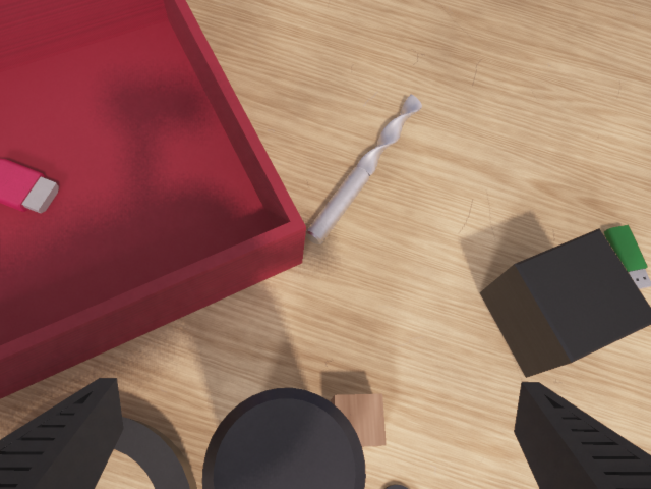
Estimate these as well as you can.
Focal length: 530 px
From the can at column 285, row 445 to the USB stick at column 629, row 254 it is 28.3 centimetres.
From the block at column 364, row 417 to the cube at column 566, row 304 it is 12.1 centimetres.
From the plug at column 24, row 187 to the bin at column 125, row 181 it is 5.8 centimetres.
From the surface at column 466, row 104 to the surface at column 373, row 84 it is 7.0 centimetres.
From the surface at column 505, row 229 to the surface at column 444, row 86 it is 12.0 centimetres.
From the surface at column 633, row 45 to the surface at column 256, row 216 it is 33.6 centimetres.
